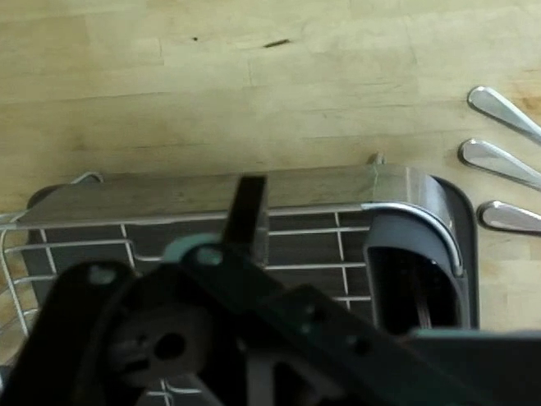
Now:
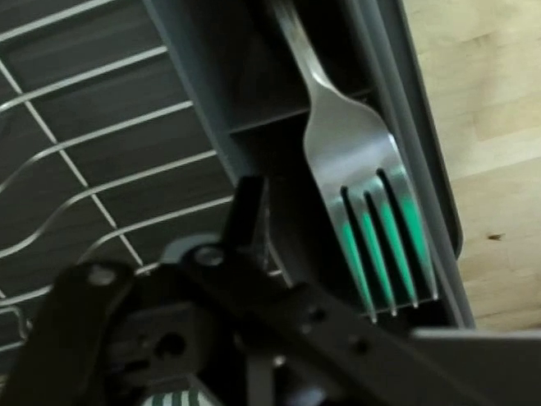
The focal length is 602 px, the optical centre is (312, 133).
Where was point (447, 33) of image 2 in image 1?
[500, 324]
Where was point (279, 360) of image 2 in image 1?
on the gripper
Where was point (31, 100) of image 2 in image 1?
hidden
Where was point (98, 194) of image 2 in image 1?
hidden
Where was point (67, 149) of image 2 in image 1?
hidden
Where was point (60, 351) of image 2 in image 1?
on the gripper
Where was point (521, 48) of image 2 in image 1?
out of view
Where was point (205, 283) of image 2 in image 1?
on the gripper
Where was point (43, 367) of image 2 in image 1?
on the gripper
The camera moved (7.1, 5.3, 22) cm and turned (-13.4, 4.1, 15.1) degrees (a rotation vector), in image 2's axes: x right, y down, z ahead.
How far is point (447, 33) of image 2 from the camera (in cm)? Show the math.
In image 1: (500, 324)
Lens distortion: small
With the camera's turn undone = (500, 324) rotated by (13.4, -4.1, -15.1) degrees = (471, 130)
Disparity in y = 130 - 33 = 97 px
Pixels from centre = 130 - 133 = -3 px
Depth = (focal length * move down - pixels from centre * move ahead) / disparity = (602 * 5.3 - (-3) * 22) / 97 = (3190.6 - (-66)) / 97 = 3256.6 / 97 = 33.6 cm
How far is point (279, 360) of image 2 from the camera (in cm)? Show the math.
In image 1: it moves with the camera, so can't triangulate
Depth by eye: about 9.1 cm
